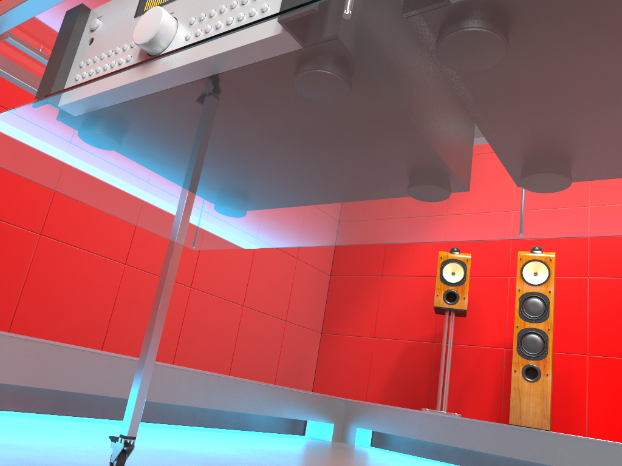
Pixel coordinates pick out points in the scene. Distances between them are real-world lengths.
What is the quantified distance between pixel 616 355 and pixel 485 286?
91 centimetres

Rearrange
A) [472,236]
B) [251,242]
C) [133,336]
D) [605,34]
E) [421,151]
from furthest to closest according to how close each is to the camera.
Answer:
[133,336] > [251,242] > [472,236] > [421,151] > [605,34]

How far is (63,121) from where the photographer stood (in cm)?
65

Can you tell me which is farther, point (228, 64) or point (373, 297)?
point (373, 297)

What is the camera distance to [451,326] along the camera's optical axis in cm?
337

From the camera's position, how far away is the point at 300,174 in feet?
2.27

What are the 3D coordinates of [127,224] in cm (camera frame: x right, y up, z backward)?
(-102, 5, -301)

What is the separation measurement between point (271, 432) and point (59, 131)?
2639 millimetres

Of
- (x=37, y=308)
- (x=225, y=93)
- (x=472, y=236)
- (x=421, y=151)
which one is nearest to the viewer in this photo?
(x=225, y=93)

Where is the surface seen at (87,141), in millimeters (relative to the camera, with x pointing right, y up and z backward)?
(-290, 120, -701)

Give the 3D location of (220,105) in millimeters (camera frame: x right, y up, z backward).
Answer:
(-94, 132, -555)

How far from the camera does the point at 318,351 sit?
14.7 ft

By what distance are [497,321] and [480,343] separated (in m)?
0.19

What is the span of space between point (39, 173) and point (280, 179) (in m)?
0.42

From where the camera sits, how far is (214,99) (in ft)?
1.79

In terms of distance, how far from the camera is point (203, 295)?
136 inches

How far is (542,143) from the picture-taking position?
522 millimetres

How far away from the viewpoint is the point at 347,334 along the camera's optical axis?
4359 mm

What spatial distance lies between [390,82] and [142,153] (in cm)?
38

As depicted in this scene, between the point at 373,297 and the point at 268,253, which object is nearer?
the point at 268,253

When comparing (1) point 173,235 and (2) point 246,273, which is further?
(2) point 246,273

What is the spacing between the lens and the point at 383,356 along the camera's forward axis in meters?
4.11

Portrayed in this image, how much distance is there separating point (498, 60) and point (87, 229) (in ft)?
8.94
